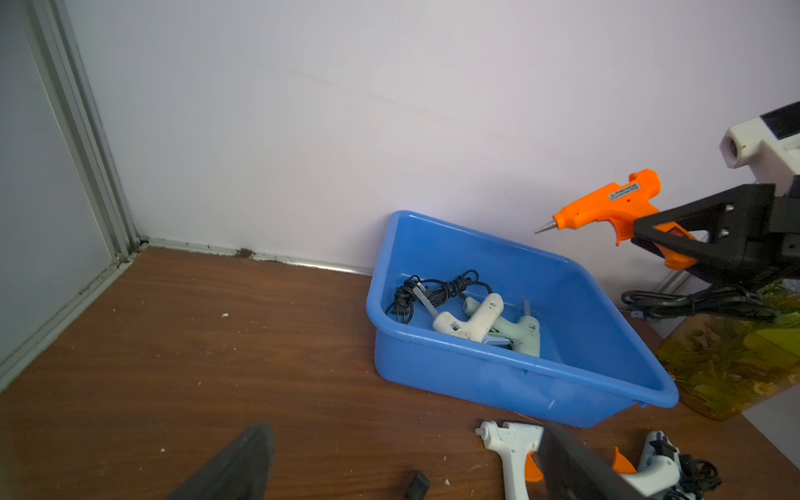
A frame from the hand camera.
If this photo were cropped to just its left half, would most of the orange glue gun at (x=618, y=203) survive the crop?
Answer:
No
If the robot kept only the right half of the image, would the orange glue gun at (x=618, y=203) still be visible?
Answer:
Yes
Should someone behind the camera, looking the same way, grab the pale blue glue gun at (x=523, y=330) with their left or right hand to avoid reaching across their body?
Answer:
Right
